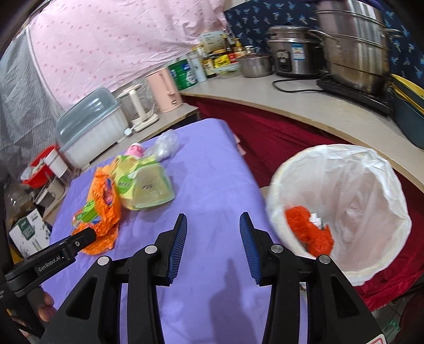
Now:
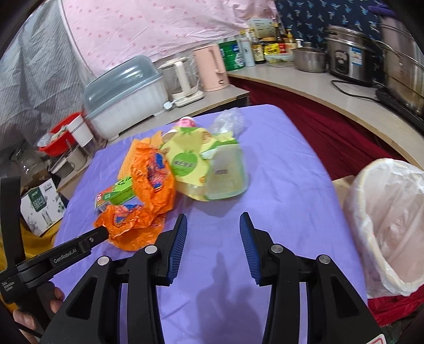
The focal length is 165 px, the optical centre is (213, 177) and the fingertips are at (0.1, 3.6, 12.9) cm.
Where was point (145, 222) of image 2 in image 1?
[103, 232]
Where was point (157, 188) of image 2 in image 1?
[110, 205]
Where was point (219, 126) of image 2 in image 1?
[153, 149]
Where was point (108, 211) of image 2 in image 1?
[80, 227]
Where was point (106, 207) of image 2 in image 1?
[79, 225]
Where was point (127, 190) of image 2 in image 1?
[93, 210]
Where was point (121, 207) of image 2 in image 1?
[89, 223]
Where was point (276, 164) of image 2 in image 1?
[202, 173]
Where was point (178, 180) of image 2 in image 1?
[121, 197]
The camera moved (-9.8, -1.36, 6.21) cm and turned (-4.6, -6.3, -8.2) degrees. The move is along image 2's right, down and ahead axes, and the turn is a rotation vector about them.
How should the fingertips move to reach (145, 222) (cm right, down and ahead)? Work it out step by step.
Match in image 1: (103, 232)
Lens distortion: too large to triangulate
Depth ≈ 23.2 cm
Right of the camera ≈ -10.4 cm
Down from the camera ≈ 7.0 cm
From the fingertips = (right, down, depth) - fingertips = (-10.4, 7.0, 23.2) - (0.1, 3.6, 12.9) = (-10.5, 3.4, 10.3) cm
Is that point where the fingertips would close? no
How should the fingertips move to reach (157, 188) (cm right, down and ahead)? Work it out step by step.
Match in image 1: (110, 205)
Lens distortion: too large to triangulate
Depth ≈ 25.0 cm
Right of the camera ≈ -8.8 cm
Down from the camera ≈ 1.7 cm
From the fingertips = (right, down, depth) - fingertips = (-8.8, 1.7, 25.0) - (0.1, 3.6, 12.9) = (-8.9, -1.9, 12.1) cm
Is that point where the fingertips would close? no
